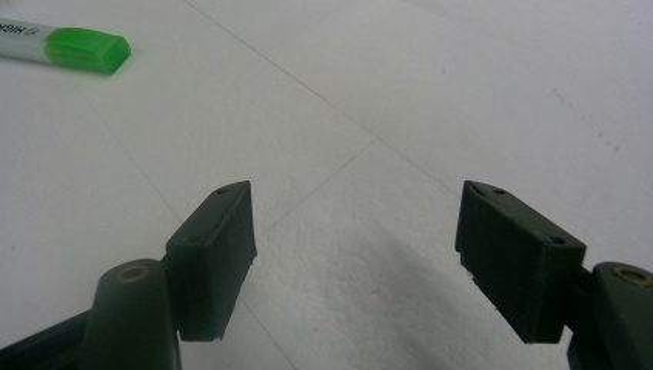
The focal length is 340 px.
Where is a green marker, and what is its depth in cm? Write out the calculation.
Pixel: (76, 48)
Opposite edges: (60, 65), (66, 29)
Size in pixels = sqrt((66 - 60)**2 + (65 - 29)**2) = 36 px
Real size ~ 2.2 cm
Distance = focal length * real size / size in pixels = 340 * 2.2 / 36 = 20.8 cm
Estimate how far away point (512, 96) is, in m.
0.175
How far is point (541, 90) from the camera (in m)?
0.177
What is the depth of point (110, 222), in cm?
14.7
